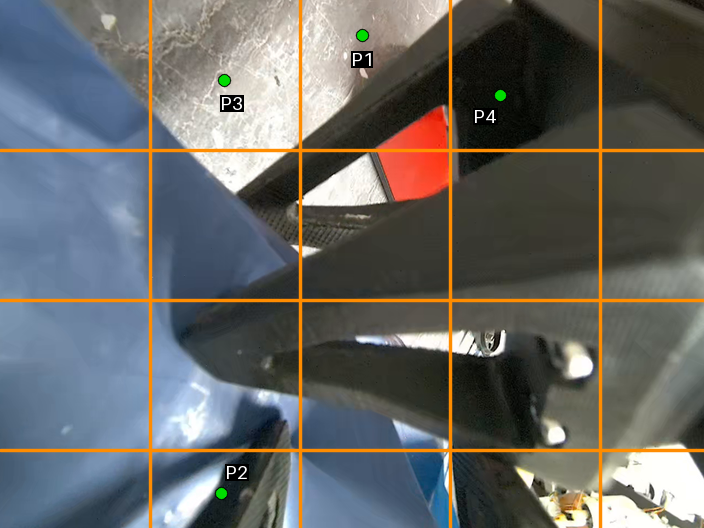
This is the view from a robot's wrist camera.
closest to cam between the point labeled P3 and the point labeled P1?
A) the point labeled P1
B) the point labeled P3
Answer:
B) the point labeled P3
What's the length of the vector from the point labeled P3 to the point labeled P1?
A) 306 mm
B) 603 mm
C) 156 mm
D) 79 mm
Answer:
D) 79 mm
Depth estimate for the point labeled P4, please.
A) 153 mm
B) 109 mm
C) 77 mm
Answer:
C) 77 mm
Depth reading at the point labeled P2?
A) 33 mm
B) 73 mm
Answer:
B) 73 mm
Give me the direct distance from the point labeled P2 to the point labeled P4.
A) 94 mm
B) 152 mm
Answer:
A) 94 mm
